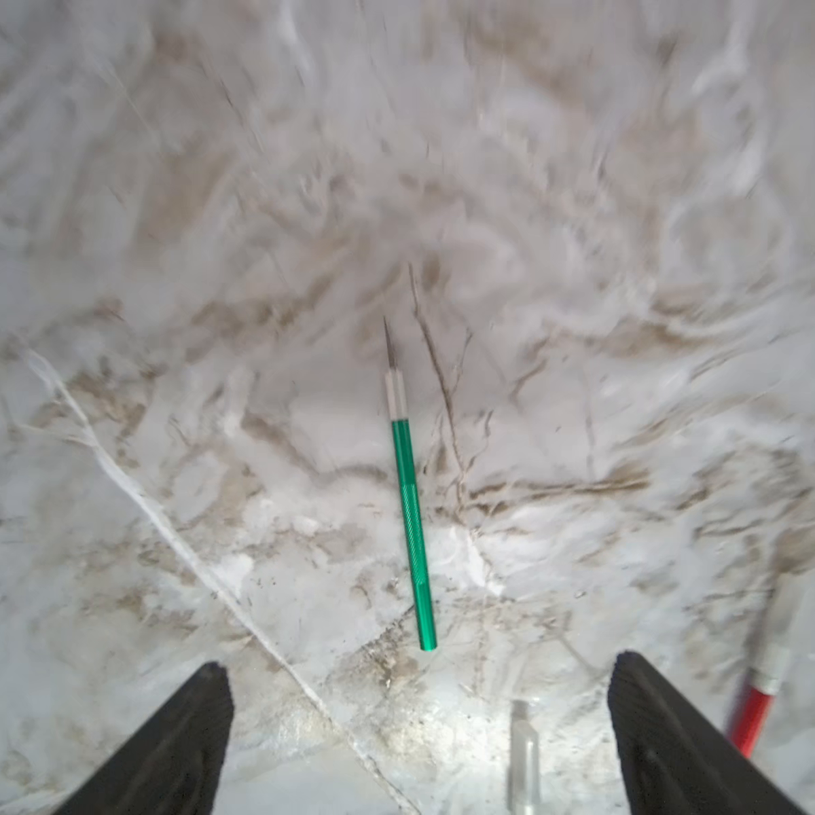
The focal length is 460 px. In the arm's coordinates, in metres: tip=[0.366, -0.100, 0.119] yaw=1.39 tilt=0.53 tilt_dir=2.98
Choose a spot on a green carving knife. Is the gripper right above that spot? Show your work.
Green carving knife: at (413, 508)
Where the gripper would land: (415, 563)
Offset right in the picture: about -0.001 m
Offset up in the picture: about 0.022 m
Picture right, in the arm's axes = (cos(yaw), sin(yaw)) = (cos(1.39), sin(1.39)) = (0.180, 0.984)
Picture up, in the arm's axes = (-sin(yaw), cos(yaw)) = (-0.984, 0.180)
Move = offset right * picture right + offset up * picture up = -0.001 * (0.180, 0.984) + 0.022 * (-0.984, 0.180) = (-0.022, 0.003) m
Target = tip + move = (0.366, -0.100) + (-0.022, 0.003) = (0.344, -0.097) m
Distance to move = sqrt((-0.022)^2 + 0.003^2) = 0.022 m
Lined up (within 0.02 m)? 0.022 >= 0.02, so no
